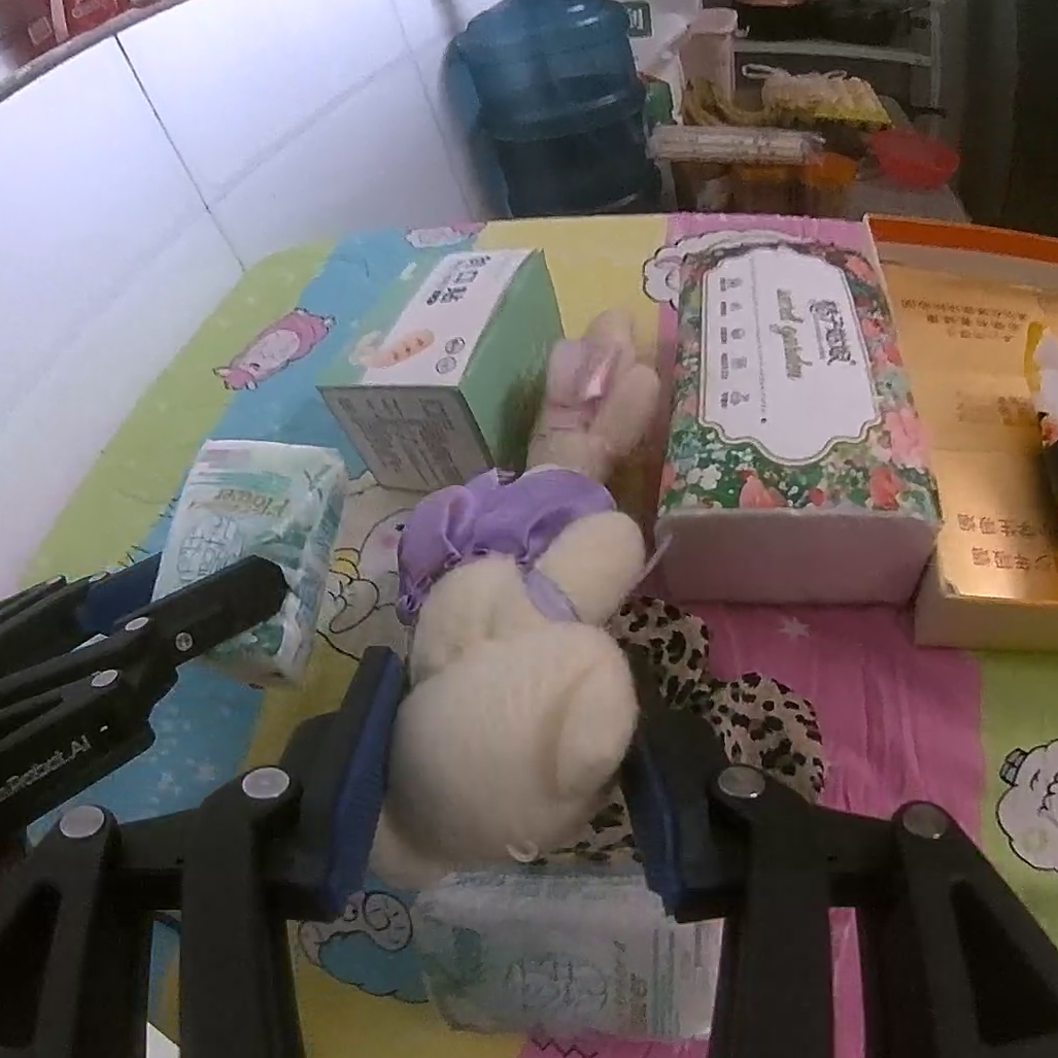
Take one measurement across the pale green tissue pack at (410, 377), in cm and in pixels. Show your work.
Real size: about 9.8 cm
Edge pixels: (325, 399), (553, 342)
Apparent size = sqrt((553 - 325)^2 + (399 - 342)^2) = 235 px
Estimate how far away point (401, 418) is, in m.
0.236
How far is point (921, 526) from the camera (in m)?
0.148
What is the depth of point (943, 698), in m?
0.159
